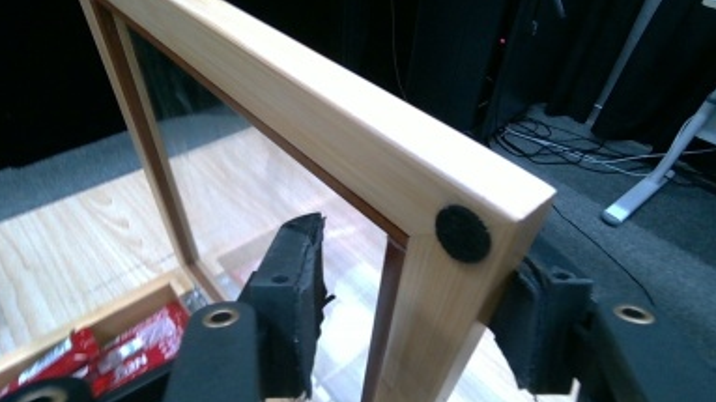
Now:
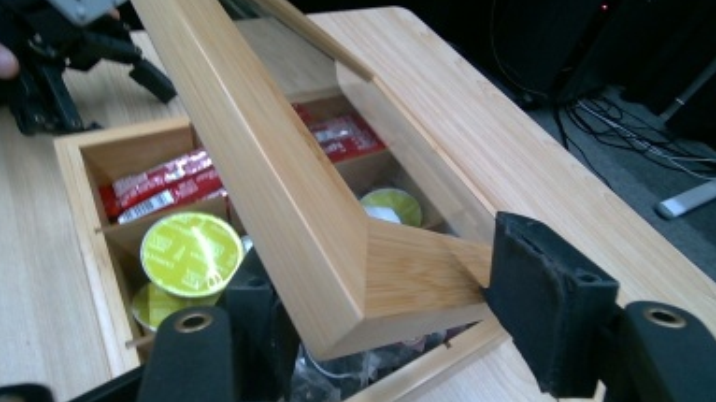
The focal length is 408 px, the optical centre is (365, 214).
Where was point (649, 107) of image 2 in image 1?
[573, 117]
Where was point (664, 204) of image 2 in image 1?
[608, 212]
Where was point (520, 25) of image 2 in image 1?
[427, 75]
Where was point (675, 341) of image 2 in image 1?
on the gripper
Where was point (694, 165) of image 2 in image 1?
[628, 164]
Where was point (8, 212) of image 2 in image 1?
out of view
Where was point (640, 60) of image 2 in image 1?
[552, 77]
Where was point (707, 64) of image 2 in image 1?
[611, 70]
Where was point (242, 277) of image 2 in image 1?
on the gripper
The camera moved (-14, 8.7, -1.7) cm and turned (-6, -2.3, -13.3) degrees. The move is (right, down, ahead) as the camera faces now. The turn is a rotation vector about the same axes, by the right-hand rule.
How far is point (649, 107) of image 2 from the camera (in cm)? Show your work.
Match in image 1: (573, 117)
Lens distortion: small
With the camera's turn undone = (573, 117) rotated by (6, 2.3, 13.3) degrees = (622, 124)
Disparity in x = 622 − 649 = -27 px
Pixels from centre = 622 − 365 = 257 px
Depth = (focal length × move right − pixels from centre × move ahead) ÷ disparity = (408 × (-14) − 257 × (-1.7)) ÷ (-27) = (-5712 − (-436.9)) ÷ (-27) = -5275.1 ÷ (-27) = 195.4 cm
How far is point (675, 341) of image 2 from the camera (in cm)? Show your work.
Match in image 1: it moves with the camera, so can't triangulate
Depth ≈ 5.8 cm
